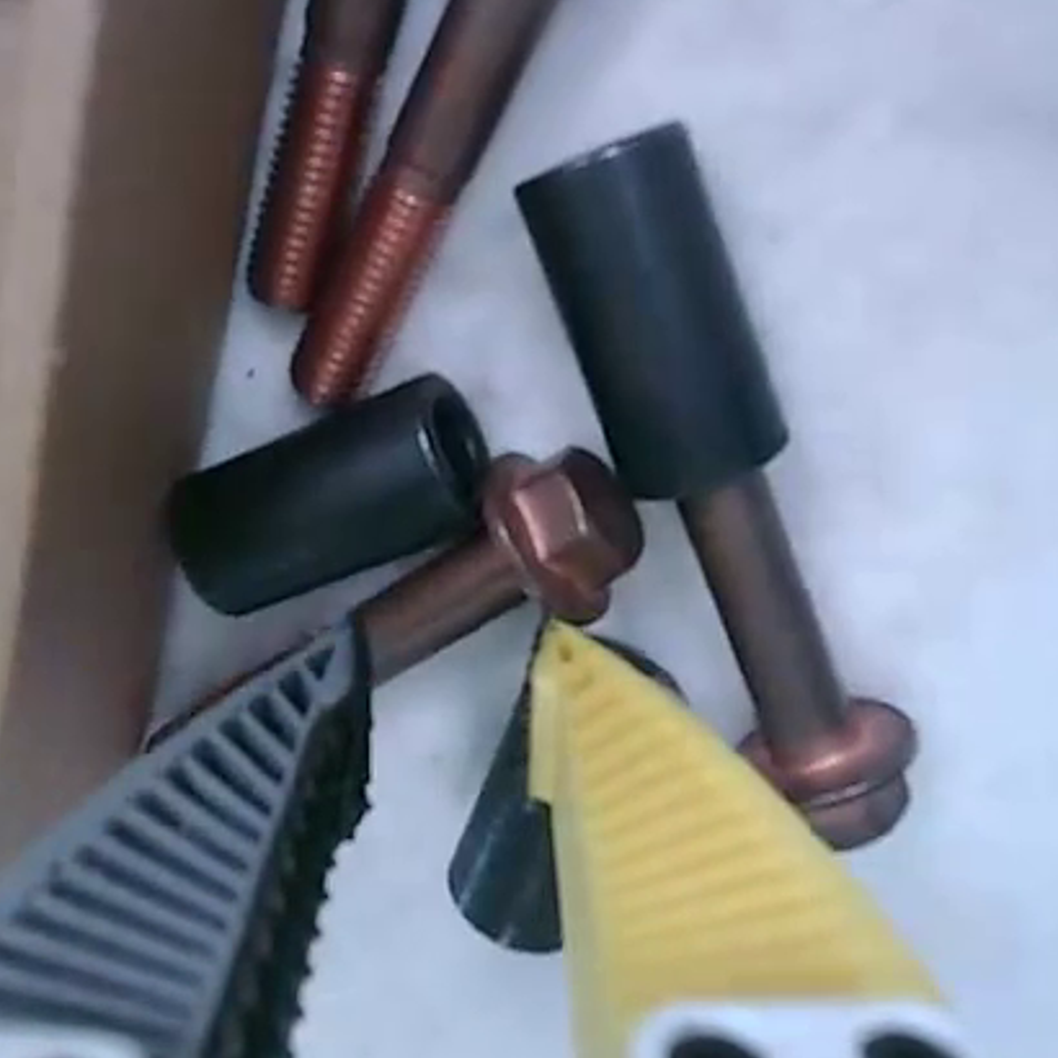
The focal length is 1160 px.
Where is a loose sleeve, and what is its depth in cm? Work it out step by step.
Location: (323, 496)
Edge pixels: (175, 556), (483, 443)
Size in pixels = √((483 − 175)² + (556 − 443)²) = 328 px
Real size ≈ 4.1 cm
Distance = focal length × real size ÷ size in pixels = 1160 × 4.1 ÷ 328 = 14.5 cm
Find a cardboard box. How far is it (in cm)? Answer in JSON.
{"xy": [91, 285], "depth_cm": 11.1}
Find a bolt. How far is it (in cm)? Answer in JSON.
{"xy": [553, 535], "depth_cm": 12.8}
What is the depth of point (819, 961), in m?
0.084
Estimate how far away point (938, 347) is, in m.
0.131
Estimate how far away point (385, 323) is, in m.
0.139
